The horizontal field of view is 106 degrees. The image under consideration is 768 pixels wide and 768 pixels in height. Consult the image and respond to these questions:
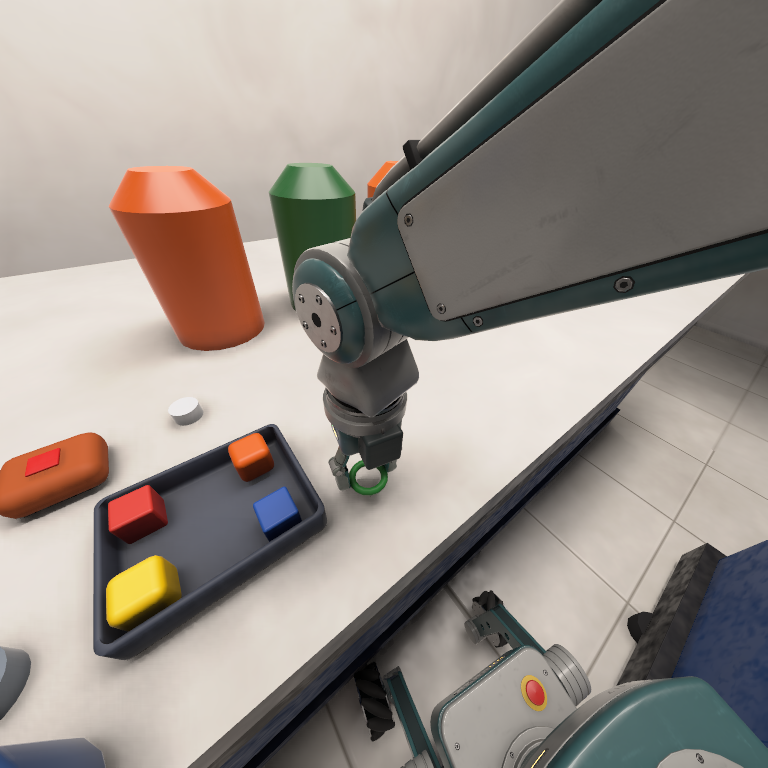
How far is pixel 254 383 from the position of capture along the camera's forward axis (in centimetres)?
46.2

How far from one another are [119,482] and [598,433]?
6.493ft

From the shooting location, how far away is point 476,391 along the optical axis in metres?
0.47

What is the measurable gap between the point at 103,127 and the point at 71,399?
1285mm

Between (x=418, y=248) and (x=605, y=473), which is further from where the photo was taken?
(x=605, y=473)

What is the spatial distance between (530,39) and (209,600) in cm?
36.4

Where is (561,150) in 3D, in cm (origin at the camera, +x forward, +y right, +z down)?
(6.9, 4.3, -5.6)

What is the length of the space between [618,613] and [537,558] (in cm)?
28.2

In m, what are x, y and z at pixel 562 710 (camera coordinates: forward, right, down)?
(0.538, 0.335, 0.613)

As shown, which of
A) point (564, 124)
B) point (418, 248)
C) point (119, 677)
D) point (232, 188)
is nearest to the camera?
point (564, 124)

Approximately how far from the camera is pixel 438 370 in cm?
50.2

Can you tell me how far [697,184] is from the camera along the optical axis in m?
0.06

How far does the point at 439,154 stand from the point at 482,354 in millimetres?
485

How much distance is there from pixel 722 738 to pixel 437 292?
0.51 meters

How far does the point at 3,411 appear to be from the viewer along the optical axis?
1.319 feet

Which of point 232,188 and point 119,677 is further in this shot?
point 232,188

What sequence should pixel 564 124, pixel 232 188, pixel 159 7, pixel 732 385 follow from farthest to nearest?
pixel 732 385
pixel 232 188
pixel 159 7
pixel 564 124

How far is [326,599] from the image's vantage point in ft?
0.83

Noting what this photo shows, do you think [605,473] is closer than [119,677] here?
No

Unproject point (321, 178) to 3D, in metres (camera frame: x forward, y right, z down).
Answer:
(0.490, -0.107, -0.352)

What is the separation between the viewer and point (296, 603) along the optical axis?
0.25 metres

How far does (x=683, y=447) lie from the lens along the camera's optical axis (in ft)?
5.20

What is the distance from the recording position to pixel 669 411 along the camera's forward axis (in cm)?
179.2
